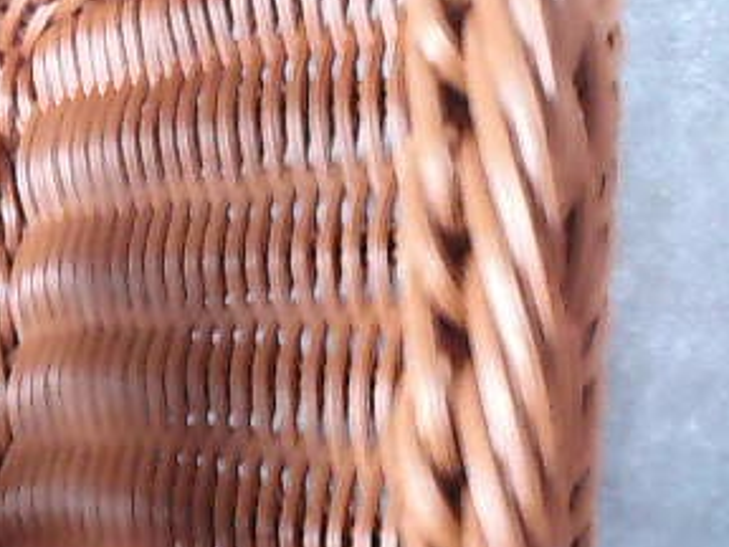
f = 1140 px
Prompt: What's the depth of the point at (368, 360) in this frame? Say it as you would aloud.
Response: Seven inches.

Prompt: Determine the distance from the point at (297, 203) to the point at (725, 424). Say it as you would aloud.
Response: Five inches.

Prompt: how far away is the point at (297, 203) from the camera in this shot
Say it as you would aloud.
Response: Eight inches.

